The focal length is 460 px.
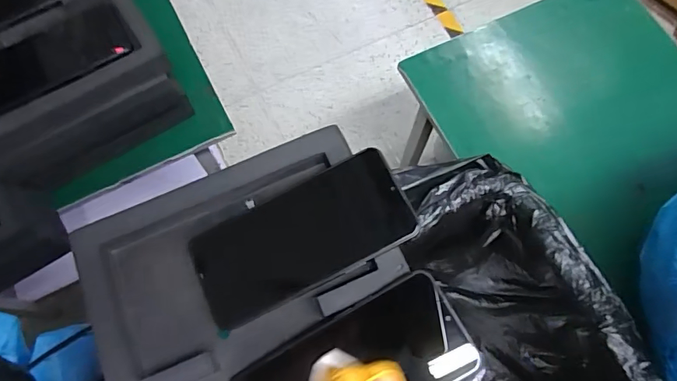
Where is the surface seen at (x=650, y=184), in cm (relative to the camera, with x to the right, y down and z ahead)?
(42.8, -0.8, 62.8)

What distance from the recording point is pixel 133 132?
1.937 ft

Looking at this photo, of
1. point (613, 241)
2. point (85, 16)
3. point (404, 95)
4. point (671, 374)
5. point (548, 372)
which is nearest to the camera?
point (671, 374)

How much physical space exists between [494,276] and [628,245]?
189mm

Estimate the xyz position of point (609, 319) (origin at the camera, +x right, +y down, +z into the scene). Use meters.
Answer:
(0.283, 0.135, 0.477)

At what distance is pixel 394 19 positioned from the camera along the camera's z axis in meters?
1.30

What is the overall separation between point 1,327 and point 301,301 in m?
0.22

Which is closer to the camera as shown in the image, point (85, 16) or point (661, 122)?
point (85, 16)

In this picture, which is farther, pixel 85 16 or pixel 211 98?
pixel 211 98

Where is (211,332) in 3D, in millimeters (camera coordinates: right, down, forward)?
(-94, 105, 338)

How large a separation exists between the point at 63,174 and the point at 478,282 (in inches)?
23.87

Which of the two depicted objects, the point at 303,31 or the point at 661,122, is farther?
the point at 303,31

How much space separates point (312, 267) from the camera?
33.0 cm

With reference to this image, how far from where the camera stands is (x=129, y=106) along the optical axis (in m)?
0.54

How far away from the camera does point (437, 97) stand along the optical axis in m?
0.70

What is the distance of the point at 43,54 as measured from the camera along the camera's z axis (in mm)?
519

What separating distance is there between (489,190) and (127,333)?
1.296ft

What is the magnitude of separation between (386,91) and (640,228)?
2.402 ft

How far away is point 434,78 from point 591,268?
34.0cm

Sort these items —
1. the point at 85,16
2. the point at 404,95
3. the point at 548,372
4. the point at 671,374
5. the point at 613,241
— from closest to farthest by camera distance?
the point at 671,374
the point at 85,16
the point at 548,372
the point at 613,241
the point at 404,95

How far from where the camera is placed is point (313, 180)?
13.72 inches

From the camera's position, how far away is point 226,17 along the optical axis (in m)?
1.31

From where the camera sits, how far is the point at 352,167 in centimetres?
34.6
